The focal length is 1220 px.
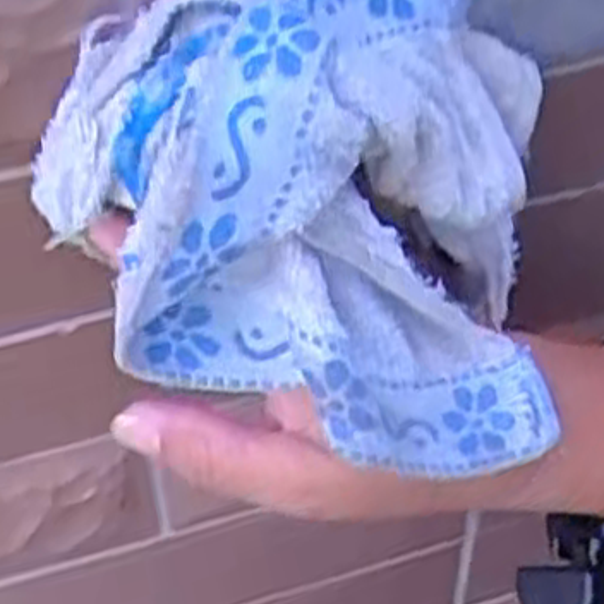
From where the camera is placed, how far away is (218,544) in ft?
1.586

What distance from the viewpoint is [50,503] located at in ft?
1.414

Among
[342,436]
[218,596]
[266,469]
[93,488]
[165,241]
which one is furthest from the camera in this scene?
[218,596]

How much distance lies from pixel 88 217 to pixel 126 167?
0.066 feet

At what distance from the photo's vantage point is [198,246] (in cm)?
28.9

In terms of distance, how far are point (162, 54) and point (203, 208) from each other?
1.77 inches

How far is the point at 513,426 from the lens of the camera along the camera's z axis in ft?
1.131

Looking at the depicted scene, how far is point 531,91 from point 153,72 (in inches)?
4.58

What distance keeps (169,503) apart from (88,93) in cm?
19.5

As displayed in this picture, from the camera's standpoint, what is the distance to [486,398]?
0.348 meters

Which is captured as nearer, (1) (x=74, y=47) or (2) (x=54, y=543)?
(1) (x=74, y=47)

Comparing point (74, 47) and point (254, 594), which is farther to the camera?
point (254, 594)

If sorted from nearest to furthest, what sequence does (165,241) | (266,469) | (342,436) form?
(165,241) < (342,436) < (266,469)

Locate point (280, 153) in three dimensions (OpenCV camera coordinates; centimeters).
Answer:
(-0.5, -3.4, 28.9)

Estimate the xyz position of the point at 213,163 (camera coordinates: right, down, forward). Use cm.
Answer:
(-2.0, -3.2, 28.5)

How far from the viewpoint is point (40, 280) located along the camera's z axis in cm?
37.0

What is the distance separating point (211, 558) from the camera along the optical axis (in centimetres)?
48.7

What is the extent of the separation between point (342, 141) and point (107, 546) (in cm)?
22.6

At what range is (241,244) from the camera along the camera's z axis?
0.968 ft

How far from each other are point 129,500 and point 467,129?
19.1 cm

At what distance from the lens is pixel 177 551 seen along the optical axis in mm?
477

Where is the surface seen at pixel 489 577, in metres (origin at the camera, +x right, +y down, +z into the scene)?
(0.089, 0.131, 0.573)

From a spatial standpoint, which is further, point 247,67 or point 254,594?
point 254,594
